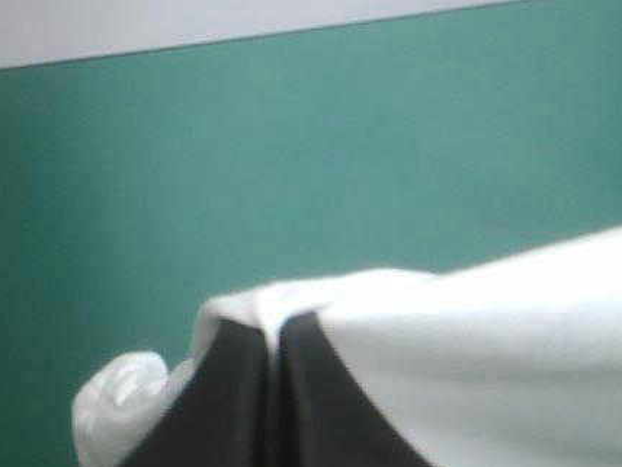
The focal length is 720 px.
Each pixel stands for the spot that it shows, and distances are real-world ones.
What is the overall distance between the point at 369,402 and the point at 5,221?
1.561ft

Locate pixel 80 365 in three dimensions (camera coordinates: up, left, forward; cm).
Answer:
(-8.6, 15.0, 47.0)

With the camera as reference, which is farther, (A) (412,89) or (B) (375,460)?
(A) (412,89)

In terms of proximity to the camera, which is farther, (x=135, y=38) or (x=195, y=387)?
(x=135, y=38)

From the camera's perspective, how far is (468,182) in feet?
1.861

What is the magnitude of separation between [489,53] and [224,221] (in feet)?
0.921

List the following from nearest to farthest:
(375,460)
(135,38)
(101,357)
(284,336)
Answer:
1. (375,460)
2. (284,336)
3. (101,357)
4. (135,38)

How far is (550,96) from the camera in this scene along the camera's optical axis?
24.09 inches

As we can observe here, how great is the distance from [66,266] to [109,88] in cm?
15.6

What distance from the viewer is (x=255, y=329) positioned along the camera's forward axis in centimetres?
10.8

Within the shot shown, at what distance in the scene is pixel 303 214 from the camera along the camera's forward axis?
538mm

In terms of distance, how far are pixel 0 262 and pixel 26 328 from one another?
0.053m

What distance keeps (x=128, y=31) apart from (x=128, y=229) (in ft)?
0.708

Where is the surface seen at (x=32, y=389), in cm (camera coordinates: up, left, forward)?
(-9.9, 17.7, 46.1)

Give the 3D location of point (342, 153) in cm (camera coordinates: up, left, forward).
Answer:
(6.3, -2.5, 56.5)

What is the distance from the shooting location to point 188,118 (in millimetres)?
561

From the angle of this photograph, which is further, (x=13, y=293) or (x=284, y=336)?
(x=13, y=293)

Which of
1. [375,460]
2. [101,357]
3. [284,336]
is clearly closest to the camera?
[375,460]

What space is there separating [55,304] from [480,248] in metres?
0.305

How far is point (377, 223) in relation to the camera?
54.3cm

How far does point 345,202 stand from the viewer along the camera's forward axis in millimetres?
547

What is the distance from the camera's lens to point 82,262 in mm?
500

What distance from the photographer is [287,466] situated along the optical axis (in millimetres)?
97
